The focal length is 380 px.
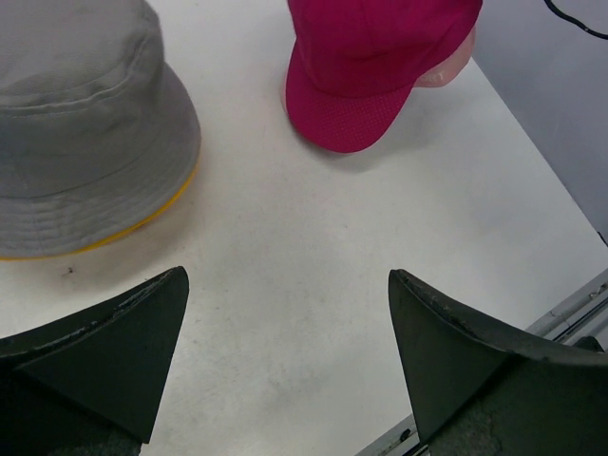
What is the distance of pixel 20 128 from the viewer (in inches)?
7.83

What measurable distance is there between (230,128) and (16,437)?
17.44 inches

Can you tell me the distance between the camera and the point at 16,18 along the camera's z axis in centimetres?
19.1

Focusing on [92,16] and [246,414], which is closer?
[92,16]

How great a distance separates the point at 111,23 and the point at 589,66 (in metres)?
0.69

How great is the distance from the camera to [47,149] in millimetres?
218

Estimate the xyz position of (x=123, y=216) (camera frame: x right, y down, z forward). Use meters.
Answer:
(-0.141, -0.013, 0.296)

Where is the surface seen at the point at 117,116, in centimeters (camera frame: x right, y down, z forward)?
(-11.6, -7.3, 23.2)

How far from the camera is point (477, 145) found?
58.8 centimetres

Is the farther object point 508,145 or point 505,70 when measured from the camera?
point 505,70

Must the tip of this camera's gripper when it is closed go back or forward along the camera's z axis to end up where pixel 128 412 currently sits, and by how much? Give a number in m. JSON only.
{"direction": "back", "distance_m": 0.051}

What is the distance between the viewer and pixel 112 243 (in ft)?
1.26

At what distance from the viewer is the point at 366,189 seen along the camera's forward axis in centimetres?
49.7

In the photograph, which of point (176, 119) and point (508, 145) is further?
point (508, 145)

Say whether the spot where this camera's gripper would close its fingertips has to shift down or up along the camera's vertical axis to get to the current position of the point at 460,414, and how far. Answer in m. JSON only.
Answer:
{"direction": "down", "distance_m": 0.024}

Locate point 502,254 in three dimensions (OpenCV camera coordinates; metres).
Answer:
(0.282, 0.031, 0.522)

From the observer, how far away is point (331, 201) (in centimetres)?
47.4

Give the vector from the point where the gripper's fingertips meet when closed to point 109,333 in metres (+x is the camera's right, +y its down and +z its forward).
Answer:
(-0.041, 0.007, -0.060)

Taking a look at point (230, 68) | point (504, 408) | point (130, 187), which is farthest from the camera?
point (230, 68)

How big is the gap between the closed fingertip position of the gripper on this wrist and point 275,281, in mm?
271

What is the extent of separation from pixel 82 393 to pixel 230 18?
1.906 feet

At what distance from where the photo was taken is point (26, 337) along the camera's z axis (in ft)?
0.26

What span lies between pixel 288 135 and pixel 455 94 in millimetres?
319

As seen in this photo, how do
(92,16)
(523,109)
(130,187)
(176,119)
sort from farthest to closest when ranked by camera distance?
(523,109) → (176,119) → (130,187) → (92,16)

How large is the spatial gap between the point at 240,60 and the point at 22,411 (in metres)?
0.53

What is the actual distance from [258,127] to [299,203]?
0.12 meters

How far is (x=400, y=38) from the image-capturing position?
1.055ft
